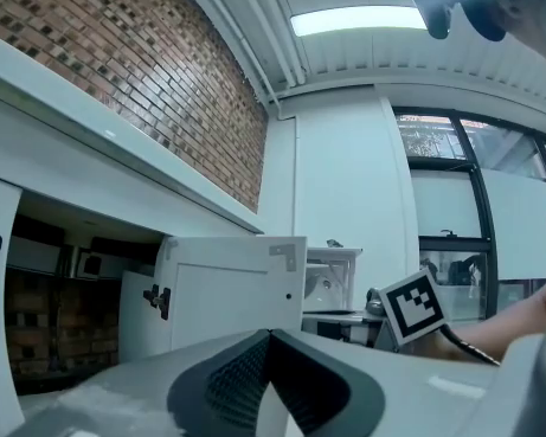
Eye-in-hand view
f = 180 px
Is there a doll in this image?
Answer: No.
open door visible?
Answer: Yes.
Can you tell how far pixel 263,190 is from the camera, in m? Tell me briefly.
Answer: Measured from the camera, pixel 263,190 is 1.764 m away.
